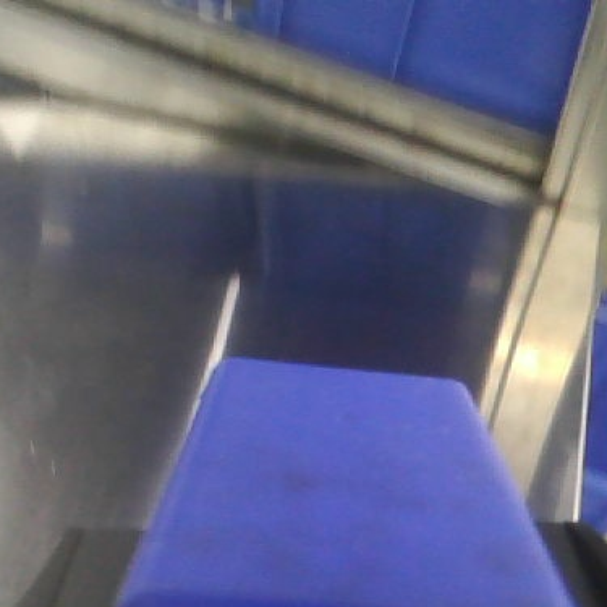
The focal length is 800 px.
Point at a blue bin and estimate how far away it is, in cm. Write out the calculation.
Pixel: (343, 606)
Opposite edges: (131, 568), (554, 568)
Size in the image = 554 − 131 = 423 px
Actual size ≈ 3.9 cm
Depth = focal length × actual size / size in the image = 800 × 3.9 / 423 = 7.4 cm
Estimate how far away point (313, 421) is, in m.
0.103
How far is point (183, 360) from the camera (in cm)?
42.9
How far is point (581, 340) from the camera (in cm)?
47.5
